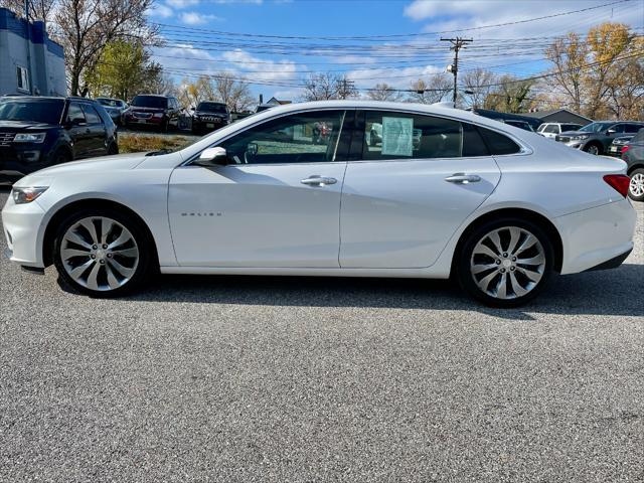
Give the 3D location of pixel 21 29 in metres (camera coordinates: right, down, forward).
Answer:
(-16.03, -11.30, 28.28)

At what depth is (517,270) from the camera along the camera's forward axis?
430 centimetres

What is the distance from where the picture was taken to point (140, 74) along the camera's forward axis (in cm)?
4941

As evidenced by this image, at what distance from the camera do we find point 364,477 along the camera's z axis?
7.54ft

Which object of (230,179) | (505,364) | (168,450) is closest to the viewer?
(168,450)

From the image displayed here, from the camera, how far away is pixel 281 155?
4.34m

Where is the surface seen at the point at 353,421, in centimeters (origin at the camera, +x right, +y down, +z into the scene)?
(16, 92, 272)

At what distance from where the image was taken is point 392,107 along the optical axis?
14.5 feet

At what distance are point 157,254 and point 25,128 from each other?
621cm

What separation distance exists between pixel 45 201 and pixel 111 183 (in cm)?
56

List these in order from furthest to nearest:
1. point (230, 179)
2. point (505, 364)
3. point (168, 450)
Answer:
point (230, 179)
point (505, 364)
point (168, 450)

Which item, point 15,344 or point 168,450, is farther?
point 15,344

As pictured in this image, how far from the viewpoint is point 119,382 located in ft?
10.00

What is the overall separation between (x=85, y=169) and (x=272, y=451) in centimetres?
302

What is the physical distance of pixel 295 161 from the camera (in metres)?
4.29

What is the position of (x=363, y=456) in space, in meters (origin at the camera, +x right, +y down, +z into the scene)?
(0.19, 0.99, 2.44)

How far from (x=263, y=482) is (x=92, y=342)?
187cm

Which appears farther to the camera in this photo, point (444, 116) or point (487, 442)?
point (444, 116)

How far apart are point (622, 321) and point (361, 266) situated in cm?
209

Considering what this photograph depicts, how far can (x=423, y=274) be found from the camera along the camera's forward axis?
4.37 meters

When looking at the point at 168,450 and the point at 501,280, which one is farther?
the point at 501,280

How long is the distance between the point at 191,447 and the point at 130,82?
5144 centimetres

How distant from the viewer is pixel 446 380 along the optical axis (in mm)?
3150
